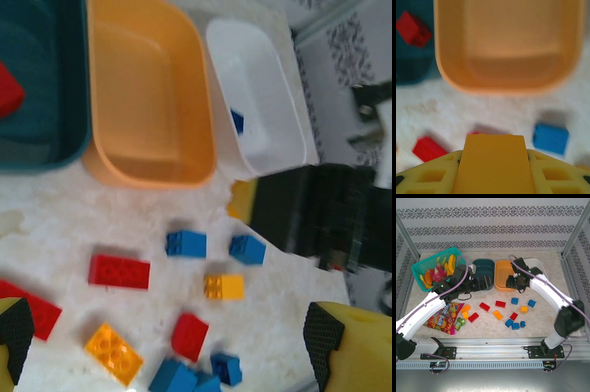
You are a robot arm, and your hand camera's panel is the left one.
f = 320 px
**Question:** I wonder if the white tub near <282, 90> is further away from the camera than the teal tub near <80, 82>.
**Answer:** yes

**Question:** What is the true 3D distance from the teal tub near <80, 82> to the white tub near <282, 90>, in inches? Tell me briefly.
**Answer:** Best guess: 13.8 inches.

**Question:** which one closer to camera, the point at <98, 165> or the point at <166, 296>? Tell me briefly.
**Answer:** Should be the point at <98, 165>.

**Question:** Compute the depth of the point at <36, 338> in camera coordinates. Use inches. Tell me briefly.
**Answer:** It's about 10.7 inches away.

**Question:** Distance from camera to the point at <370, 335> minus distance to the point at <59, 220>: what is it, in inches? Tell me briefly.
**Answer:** Depth difference is -10.1 inches.

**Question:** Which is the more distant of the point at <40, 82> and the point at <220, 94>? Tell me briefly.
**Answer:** The point at <220, 94>, by depth.

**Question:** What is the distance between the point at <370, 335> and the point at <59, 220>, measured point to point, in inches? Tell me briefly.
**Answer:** Roughly 12.4 inches in a straight line.

